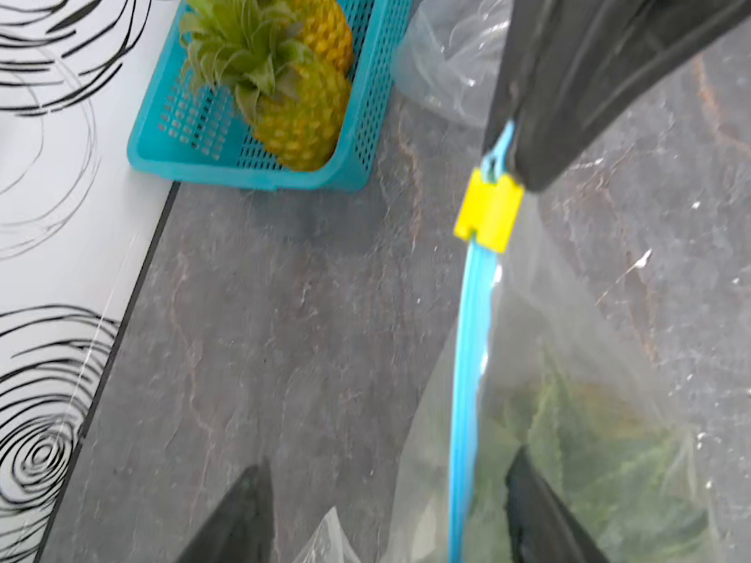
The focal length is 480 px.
**What left-right shift would put the TCP in line with the pineapple at pixel (x=287, y=85)? No need to be exact. Reply in plain English.**
Should be 77 mm to the left.

